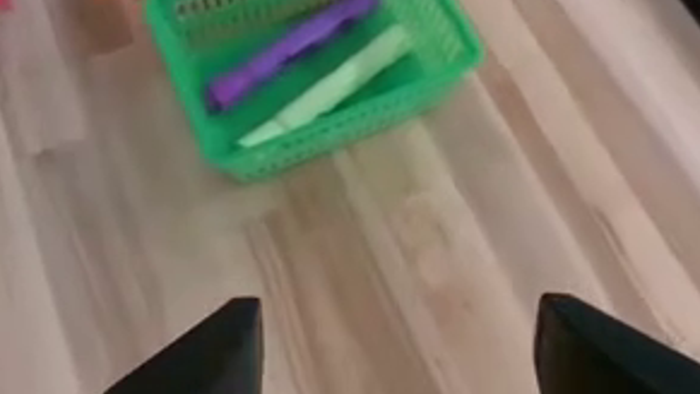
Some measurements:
Depth reading at the spot at (x=395, y=246)? (Unit: centimetres) A rough figure will do. -> around 42 cm
Is the spot at (x=164, y=123) more than 100 cm from where the picture was taken? -> no
What's the depth to the spot at (x=285, y=90)? (Unit: centimetres) A rough figure will do. -> around 45 cm
Where along the depth axis is the spot at (x=426, y=313), counting from the camera? (Unit: centimetres) A rough figure will do. -> around 40 cm
Which is farther from the spot the photo was taken from, the spot at (x=645, y=378) or the spot at (x=316, y=359)? -> the spot at (x=316, y=359)
How far is the spot at (x=133, y=198) from me, looking through this camera? (Unit: centimetres) A rough figure will do. -> around 43 cm
